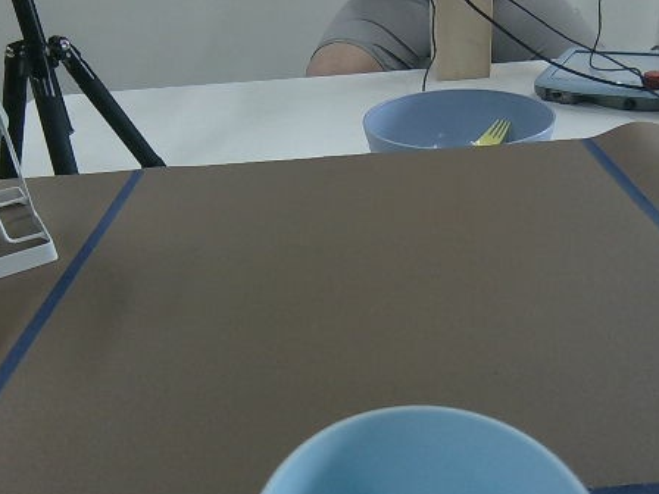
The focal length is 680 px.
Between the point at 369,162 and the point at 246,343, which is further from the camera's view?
the point at 369,162

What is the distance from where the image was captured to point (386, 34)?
4.488 ft

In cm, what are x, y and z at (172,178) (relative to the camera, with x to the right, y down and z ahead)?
(-13.3, -5.8, 59.9)

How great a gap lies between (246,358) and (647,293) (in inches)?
9.10

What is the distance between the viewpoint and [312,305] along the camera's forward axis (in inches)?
15.99

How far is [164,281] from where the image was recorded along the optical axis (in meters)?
0.447

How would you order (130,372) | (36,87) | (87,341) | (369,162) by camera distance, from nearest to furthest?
(130,372), (87,341), (369,162), (36,87)

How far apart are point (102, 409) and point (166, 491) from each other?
7.1cm

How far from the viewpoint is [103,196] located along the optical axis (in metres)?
0.579

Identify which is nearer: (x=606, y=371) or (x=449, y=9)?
(x=606, y=371)

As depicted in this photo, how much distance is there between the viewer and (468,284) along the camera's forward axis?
16.20 inches

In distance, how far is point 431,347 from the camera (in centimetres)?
35.9

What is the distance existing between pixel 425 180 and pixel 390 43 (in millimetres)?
877

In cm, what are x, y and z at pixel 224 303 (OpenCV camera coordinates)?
(-6.3, 3.4, 41.7)

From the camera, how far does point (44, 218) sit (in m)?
0.551

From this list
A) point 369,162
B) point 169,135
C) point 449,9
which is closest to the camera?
point 369,162

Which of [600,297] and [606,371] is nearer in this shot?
[606,371]

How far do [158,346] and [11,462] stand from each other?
0.313 ft

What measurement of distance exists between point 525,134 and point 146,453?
564mm

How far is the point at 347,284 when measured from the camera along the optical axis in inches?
16.70

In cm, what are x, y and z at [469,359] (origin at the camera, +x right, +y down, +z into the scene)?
(7.3, 5.8, 34.8)

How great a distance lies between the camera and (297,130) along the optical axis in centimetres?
100.5

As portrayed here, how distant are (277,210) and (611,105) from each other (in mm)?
652
